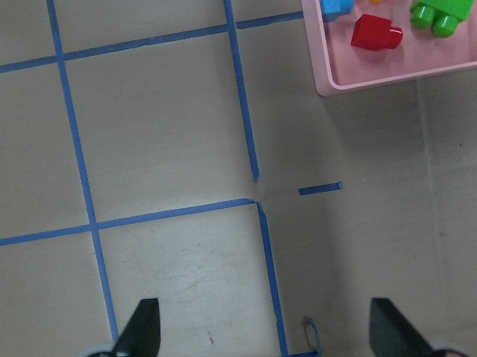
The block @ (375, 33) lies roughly 39.6 centimeters from the fingertips.
